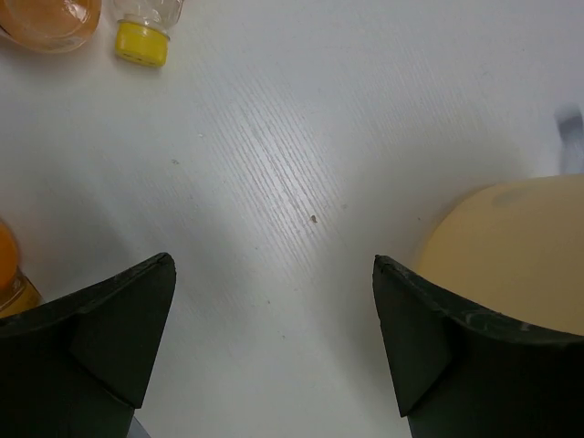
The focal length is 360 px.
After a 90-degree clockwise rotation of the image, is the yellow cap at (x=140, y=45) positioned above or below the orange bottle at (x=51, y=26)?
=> below
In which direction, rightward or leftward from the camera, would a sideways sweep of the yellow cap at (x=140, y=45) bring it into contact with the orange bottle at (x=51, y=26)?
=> leftward
